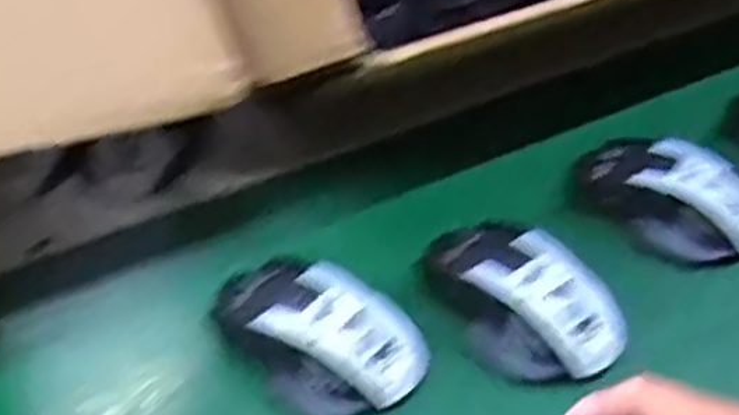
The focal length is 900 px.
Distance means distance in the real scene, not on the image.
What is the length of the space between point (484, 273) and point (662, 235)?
0.435 feet

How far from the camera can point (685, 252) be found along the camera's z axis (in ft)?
1.73

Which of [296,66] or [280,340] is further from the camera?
[296,66]

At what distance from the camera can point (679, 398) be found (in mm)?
353

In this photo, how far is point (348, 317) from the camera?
0.45 metres

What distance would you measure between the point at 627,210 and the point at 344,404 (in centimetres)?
21.7

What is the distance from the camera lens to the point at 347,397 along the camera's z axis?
1.417ft

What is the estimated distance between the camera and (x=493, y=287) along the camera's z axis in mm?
458

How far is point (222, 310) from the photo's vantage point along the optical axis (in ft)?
1.56

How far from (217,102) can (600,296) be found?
23.0 centimetres

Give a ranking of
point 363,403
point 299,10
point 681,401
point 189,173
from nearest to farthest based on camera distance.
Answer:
point 681,401 → point 363,403 → point 299,10 → point 189,173

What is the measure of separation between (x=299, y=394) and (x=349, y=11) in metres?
0.20

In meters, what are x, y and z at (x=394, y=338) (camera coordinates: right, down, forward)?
(0.013, 0.067, 0.458)

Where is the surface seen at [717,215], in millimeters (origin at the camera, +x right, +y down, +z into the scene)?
(199, 5, 516)

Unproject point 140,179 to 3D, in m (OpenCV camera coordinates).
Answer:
(-0.147, -0.018, 0.576)

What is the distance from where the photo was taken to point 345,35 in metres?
0.48

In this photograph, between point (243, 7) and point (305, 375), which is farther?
point (243, 7)

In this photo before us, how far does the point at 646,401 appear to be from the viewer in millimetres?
361

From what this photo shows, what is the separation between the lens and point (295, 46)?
0.49 m

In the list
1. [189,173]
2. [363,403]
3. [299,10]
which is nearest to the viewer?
[363,403]

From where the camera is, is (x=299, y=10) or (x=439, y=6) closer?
(x=299, y=10)

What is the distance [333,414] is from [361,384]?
2.0 cm
